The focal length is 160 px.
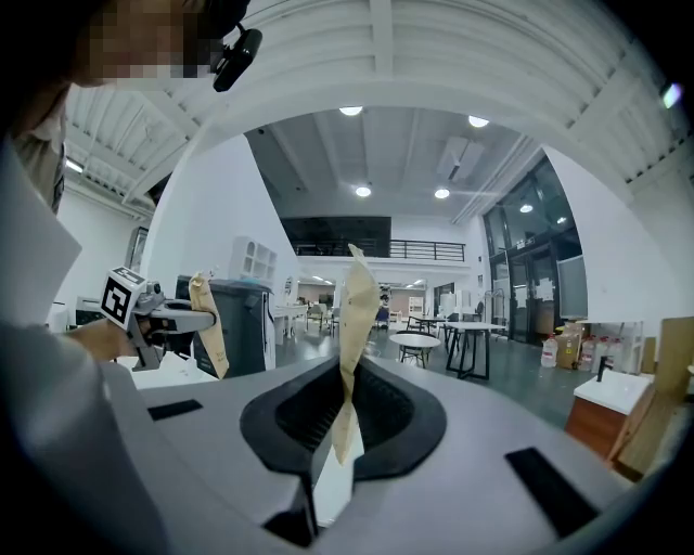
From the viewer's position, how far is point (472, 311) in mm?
5333

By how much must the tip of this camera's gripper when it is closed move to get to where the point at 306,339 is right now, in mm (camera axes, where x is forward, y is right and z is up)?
(3606, -1022, -1490)

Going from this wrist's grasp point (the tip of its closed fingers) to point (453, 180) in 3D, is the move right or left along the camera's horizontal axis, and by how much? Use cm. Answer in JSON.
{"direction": "right", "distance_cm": 368.6}

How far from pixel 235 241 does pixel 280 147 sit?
4.944m

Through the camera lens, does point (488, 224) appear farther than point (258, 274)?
Yes

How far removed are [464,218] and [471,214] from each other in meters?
0.468

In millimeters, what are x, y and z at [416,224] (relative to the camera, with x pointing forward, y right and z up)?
(6783, 3012, 2263)

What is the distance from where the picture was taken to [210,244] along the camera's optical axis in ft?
6.497

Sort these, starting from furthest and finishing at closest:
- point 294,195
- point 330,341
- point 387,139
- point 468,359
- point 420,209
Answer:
point 294,195
point 420,209
point 387,139
point 330,341
point 468,359

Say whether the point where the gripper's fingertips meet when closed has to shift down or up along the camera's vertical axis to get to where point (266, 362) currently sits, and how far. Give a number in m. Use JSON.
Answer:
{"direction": "down", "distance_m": 0.729}

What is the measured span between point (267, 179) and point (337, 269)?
5.431 metres

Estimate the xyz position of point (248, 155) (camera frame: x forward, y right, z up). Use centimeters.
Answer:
(239.5, -190.1, 228.4)

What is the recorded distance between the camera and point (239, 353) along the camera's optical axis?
1.019m

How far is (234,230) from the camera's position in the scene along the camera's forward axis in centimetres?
241.2

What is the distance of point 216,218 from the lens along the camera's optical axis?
79.19 inches

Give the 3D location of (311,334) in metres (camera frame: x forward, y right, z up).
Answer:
(4.336, -1.039, -1.634)

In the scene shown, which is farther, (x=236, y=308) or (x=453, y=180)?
(x=453, y=180)

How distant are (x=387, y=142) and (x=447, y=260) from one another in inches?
194.71

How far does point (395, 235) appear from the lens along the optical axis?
22.511ft

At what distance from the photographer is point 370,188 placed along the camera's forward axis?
675.1 centimetres

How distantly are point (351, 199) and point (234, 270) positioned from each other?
6.067 m

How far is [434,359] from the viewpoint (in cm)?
263.1

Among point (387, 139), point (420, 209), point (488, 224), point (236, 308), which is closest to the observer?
point (236, 308)

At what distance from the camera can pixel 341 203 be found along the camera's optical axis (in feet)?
23.231

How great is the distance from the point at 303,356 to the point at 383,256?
544.3 cm

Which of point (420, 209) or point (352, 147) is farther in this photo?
point (420, 209)

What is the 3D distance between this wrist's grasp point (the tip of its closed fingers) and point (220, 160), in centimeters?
321.0
